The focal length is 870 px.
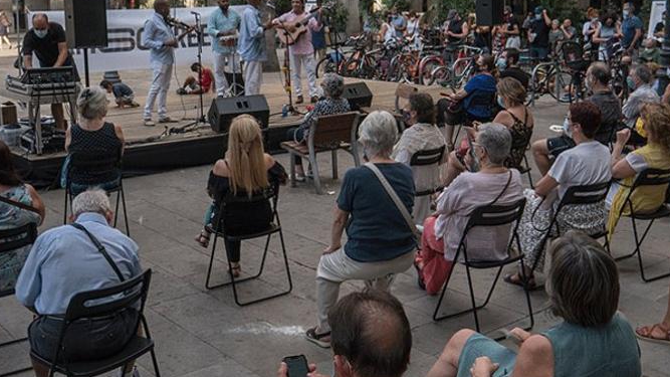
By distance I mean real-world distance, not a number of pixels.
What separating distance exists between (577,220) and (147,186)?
17.0ft

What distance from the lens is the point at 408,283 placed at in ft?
19.7

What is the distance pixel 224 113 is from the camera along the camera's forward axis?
9.47 m

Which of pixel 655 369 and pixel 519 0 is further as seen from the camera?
pixel 519 0

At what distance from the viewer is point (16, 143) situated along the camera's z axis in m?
9.64

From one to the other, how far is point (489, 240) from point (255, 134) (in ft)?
5.31

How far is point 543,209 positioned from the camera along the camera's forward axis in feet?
18.4

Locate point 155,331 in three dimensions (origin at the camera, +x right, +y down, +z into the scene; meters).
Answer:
(-1.07, 0.85, 5.34)

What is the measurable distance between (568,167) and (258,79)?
746cm

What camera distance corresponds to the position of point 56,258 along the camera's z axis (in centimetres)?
386

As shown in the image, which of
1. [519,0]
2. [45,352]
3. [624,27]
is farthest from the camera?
[519,0]

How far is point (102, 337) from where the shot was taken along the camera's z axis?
150 inches

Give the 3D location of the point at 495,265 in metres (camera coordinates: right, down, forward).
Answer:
(0.94, 0.45, 5.04)

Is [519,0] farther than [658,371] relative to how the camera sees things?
Yes

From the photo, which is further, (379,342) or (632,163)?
(632,163)

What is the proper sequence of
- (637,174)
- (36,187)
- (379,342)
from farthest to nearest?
1. (36,187)
2. (637,174)
3. (379,342)

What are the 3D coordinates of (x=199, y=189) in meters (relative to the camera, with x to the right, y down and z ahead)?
(-1.40, 0.01, 9.16)

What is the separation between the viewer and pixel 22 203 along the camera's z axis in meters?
4.77

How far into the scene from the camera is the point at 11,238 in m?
4.69

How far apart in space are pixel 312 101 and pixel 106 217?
8.21 m

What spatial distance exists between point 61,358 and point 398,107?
8052 mm

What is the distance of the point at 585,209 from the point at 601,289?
9.98 feet

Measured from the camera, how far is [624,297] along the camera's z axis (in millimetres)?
5595
